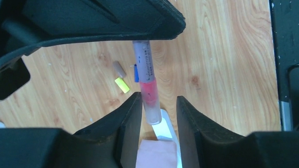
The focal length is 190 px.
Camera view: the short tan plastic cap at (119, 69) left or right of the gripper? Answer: left
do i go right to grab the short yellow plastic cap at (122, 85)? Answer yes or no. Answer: no
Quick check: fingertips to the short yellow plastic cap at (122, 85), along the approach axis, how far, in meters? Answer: 0.124 meters
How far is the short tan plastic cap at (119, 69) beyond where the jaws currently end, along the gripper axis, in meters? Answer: 0.144 meters
